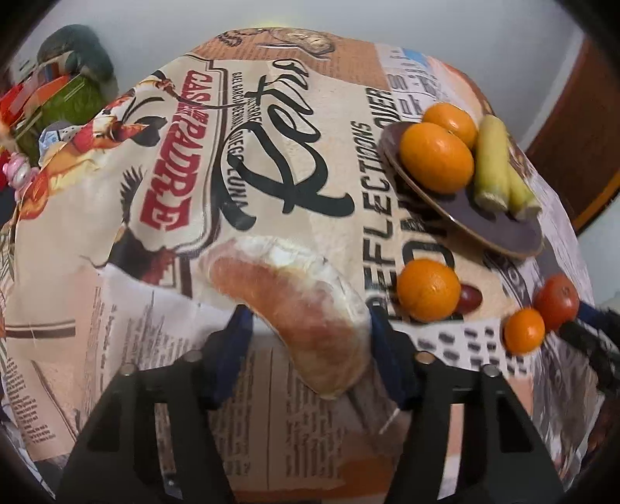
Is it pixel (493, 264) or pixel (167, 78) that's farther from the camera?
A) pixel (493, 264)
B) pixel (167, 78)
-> B) pixel (167, 78)
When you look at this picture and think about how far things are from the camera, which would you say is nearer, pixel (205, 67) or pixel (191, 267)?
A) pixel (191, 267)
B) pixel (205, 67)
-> A) pixel (191, 267)
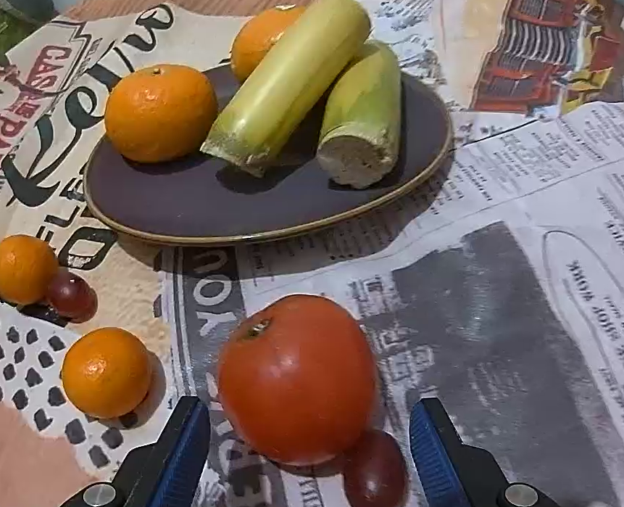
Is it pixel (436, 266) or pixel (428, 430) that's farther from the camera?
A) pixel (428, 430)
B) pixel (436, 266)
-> B) pixel (436, 266)
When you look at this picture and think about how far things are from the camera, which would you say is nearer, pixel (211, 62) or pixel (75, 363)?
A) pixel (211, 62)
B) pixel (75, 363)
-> B) pixel (75, 363)
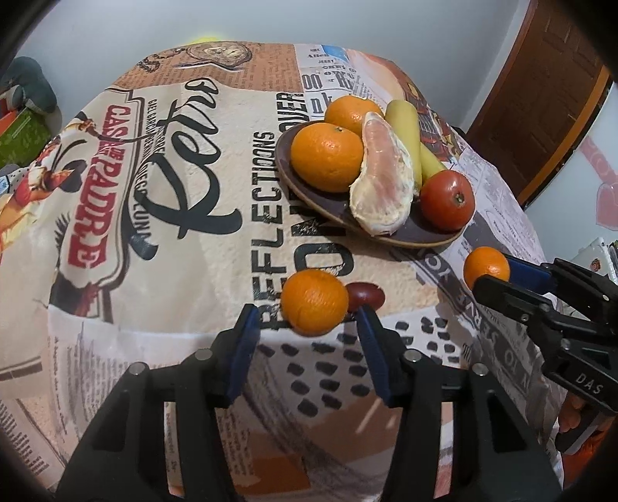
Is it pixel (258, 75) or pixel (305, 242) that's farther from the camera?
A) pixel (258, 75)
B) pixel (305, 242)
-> A) pixel (258, 75)
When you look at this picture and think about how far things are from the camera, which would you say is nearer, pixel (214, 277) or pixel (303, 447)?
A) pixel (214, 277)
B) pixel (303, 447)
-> B) pixel (303, 447)
